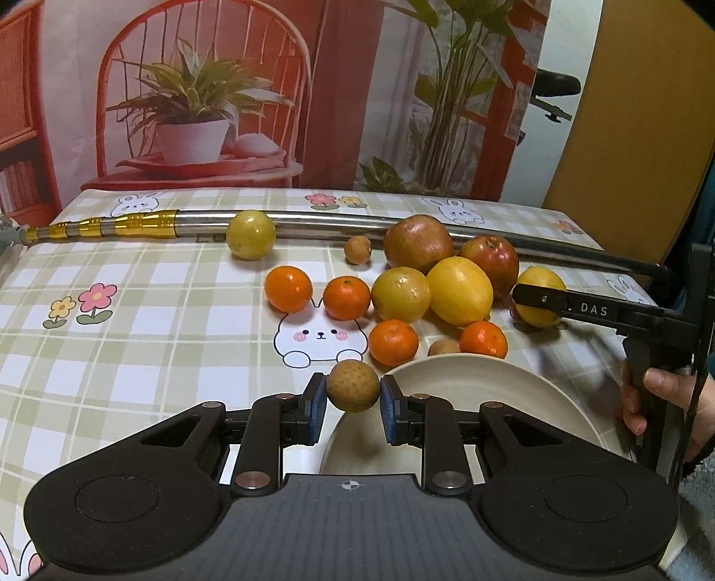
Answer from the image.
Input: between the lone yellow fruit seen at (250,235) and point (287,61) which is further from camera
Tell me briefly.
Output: That's point (287,61).
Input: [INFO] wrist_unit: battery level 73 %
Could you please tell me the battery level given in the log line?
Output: The battery level is 73 %.
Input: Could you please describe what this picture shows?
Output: A black gripper is over a table with a checked, rabbit-patterned cloth, a cream plate and assorted round fruits, while a hand holds another black device at the right.
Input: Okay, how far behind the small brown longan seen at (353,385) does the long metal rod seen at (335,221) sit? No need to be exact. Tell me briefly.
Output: It's 19 centimeters deeper.
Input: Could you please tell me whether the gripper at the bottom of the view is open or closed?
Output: It is partly closed, with its fingertips around a small round brown object.
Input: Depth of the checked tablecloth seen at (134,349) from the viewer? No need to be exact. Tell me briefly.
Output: Depth: 20 centimeters.
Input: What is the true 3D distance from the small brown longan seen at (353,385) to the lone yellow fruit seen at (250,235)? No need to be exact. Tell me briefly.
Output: About 19 centimeters apart.
